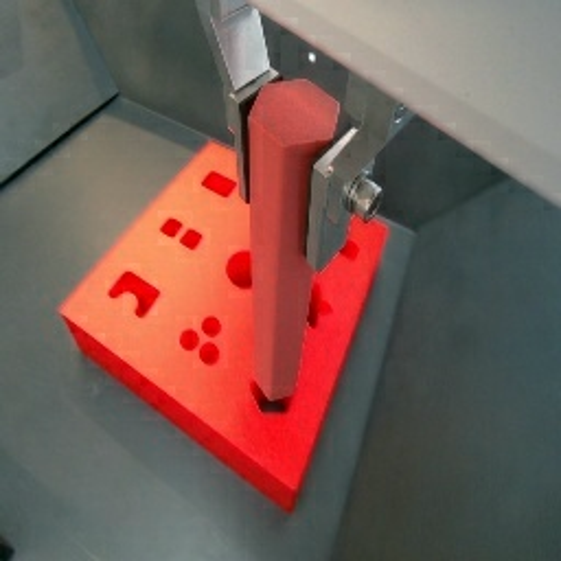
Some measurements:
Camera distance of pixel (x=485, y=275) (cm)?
30.6 cm.
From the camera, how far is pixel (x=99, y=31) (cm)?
52.9 cm.
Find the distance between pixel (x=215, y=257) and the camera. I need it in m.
0.330 m.
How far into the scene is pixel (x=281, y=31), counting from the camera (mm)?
416 mm.
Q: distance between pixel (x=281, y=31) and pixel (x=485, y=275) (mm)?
309 mm.
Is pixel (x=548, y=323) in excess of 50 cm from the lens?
No.
